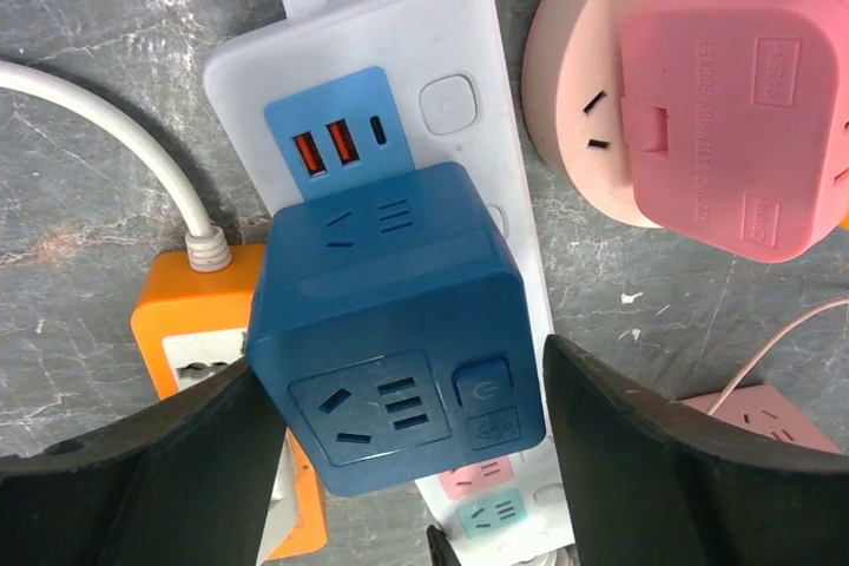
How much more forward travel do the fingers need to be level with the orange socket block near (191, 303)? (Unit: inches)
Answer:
0.7 in.
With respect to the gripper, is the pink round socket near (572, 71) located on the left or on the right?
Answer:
Right.
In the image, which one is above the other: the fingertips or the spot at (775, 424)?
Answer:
The fingertips.
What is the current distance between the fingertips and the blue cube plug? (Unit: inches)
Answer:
1.5 in.
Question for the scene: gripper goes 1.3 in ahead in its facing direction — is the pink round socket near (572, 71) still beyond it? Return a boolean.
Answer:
True
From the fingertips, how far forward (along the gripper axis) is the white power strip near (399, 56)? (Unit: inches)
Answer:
1.9 in.
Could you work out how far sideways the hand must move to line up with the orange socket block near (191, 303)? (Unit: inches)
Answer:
2.8 in to the left.
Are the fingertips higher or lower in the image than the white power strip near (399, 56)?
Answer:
Lower.
